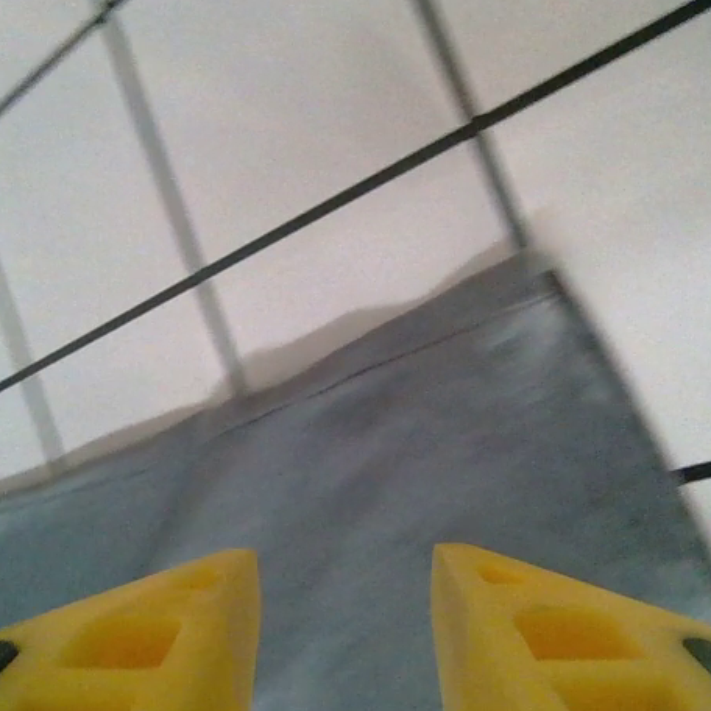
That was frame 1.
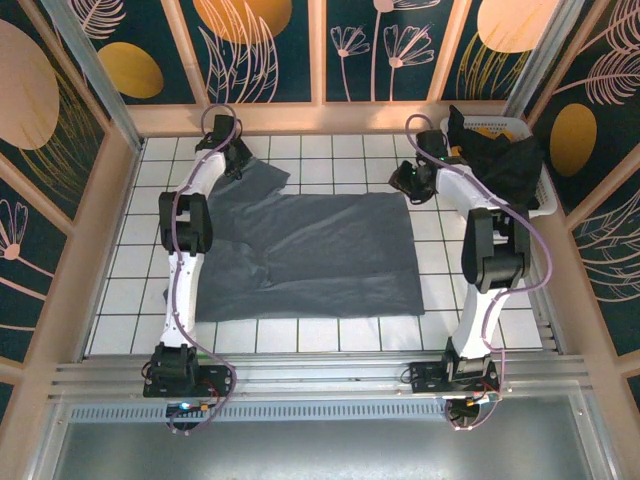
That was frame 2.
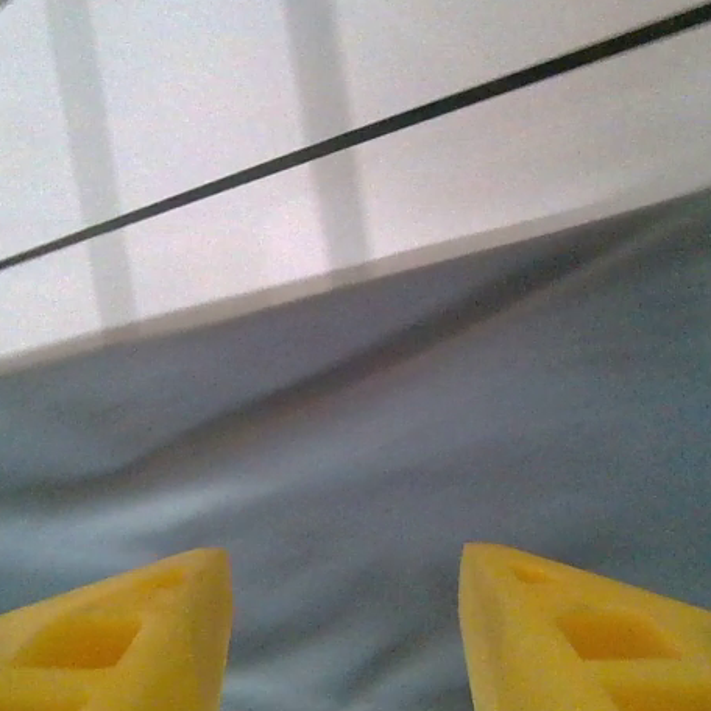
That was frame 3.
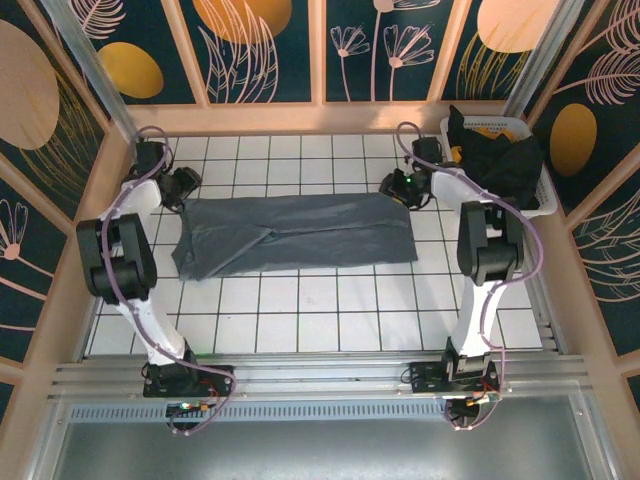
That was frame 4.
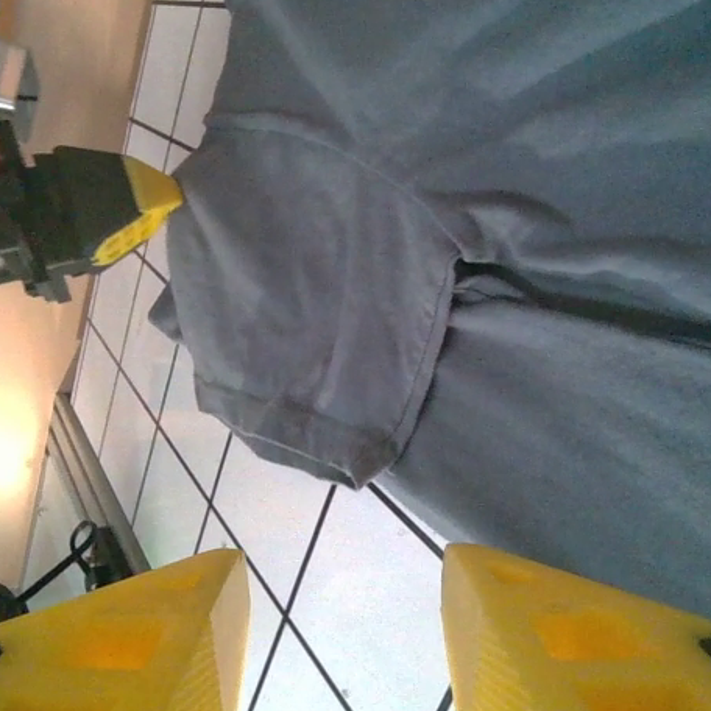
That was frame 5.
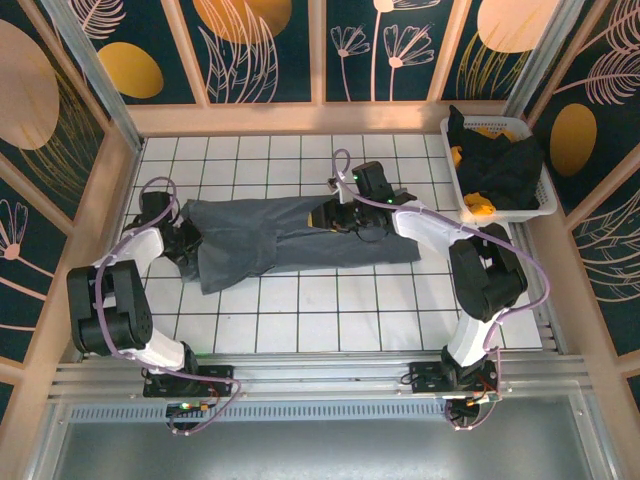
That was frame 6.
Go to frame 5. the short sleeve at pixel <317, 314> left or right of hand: Left
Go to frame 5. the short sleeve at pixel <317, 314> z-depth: 31.1 cm
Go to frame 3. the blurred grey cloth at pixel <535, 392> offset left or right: Right: 4.6 cm
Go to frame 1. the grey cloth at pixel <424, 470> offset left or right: Right: 2.4 cm
